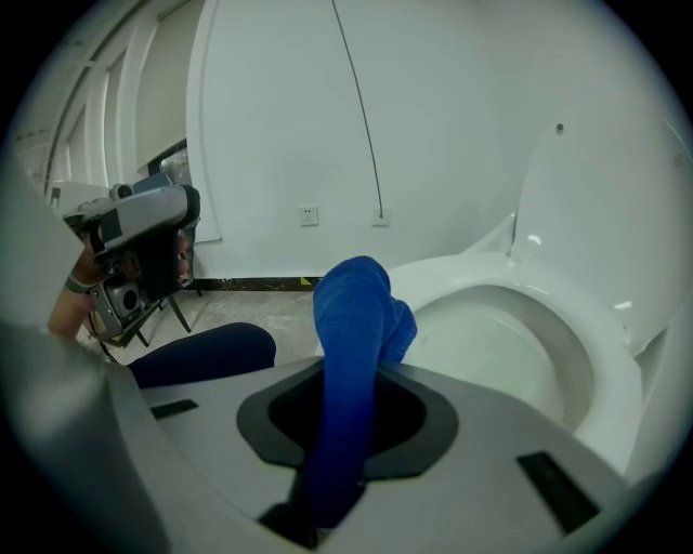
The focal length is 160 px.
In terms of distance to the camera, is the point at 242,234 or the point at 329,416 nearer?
the point at 329,416

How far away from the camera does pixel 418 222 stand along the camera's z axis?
2.409 ft

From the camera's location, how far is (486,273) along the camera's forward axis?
0.219 metres

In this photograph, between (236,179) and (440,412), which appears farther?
(236,179)

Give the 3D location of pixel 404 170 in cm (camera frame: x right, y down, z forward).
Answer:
(24.3, -47.3, 61.7)

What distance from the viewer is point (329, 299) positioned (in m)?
0.100

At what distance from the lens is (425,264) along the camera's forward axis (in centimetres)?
24.8

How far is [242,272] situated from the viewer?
2.874 ft

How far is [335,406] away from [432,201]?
33.34 inches

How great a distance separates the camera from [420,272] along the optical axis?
229 millimetres

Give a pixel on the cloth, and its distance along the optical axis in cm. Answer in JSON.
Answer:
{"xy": [352, 313], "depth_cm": 9.1}

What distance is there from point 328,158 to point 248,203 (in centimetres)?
44.0

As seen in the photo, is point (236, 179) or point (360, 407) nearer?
point (360, 407)

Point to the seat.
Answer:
(606, 368)

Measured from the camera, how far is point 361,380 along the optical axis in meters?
0.078

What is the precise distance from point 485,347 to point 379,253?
25.39 inches

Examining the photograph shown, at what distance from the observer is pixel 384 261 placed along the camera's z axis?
84.2 cm

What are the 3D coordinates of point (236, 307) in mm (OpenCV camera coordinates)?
(-620, 163, 792)

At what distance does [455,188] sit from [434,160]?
0.169 m
